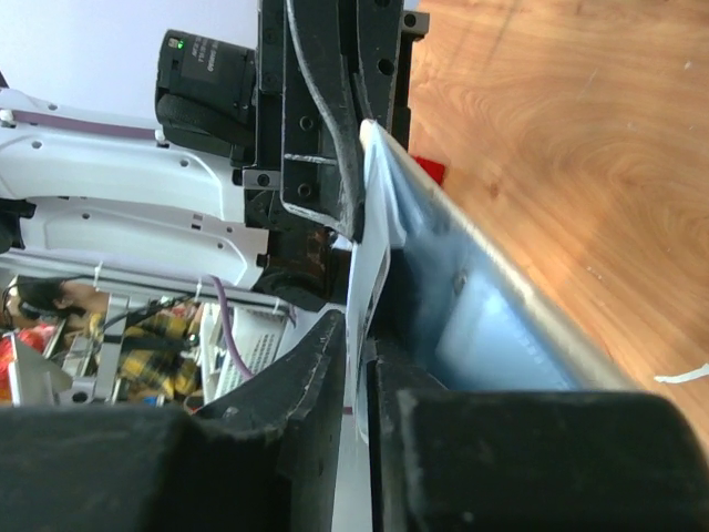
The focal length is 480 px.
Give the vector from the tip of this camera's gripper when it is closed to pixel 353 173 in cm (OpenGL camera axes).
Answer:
(0.0, 4.8, -1.0)

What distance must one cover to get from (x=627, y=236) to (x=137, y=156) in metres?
0.314

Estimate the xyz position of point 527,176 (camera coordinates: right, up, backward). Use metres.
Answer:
(0.129, 0.066, -0.347)

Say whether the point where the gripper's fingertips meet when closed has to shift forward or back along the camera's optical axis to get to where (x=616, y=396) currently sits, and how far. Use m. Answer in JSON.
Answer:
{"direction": "back", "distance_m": 0.115}

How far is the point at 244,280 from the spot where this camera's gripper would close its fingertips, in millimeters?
329

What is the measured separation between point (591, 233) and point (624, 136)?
0.195 ft

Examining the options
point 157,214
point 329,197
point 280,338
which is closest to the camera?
point 329,197

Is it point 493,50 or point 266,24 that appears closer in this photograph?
point 266,24

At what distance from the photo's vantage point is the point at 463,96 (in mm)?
460

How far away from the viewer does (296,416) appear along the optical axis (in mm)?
69

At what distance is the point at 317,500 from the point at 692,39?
297 millimetres

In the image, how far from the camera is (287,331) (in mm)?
909

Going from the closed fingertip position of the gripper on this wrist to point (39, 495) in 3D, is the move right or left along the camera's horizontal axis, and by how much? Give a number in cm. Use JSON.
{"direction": "left", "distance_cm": 2.0}

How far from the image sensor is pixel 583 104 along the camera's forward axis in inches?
12.11

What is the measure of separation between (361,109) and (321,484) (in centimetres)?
14.1

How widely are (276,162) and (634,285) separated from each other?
0.653ft

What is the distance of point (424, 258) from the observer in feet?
0.420

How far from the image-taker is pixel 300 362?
9.9 centimetres

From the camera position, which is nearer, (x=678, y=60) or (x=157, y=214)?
(x=678, y=60)

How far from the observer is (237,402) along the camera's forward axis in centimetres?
7.8

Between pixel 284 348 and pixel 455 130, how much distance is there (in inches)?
22.83

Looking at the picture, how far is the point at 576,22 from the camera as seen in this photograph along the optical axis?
1.077 ft

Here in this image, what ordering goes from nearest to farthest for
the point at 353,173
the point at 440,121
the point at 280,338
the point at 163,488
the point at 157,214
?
the point at 163,488
the point at 353,173
the point at 157,214
the point at 440,121
the point at 280,338

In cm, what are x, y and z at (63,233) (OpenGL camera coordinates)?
(-23.7, 2.7, -39.6)

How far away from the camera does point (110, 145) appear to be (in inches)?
12.84

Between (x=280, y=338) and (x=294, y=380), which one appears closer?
(x=294, y=380)

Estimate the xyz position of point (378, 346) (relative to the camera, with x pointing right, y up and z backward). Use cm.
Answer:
(0.6, -1.8, -11.0)
